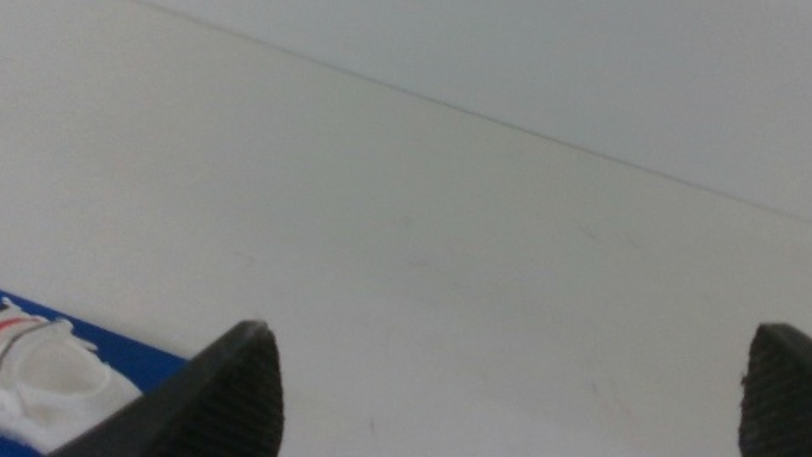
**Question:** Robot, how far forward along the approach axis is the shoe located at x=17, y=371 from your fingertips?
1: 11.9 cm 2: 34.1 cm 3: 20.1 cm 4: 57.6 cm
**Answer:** 3

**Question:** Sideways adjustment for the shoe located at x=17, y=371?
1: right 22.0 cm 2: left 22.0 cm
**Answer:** 2

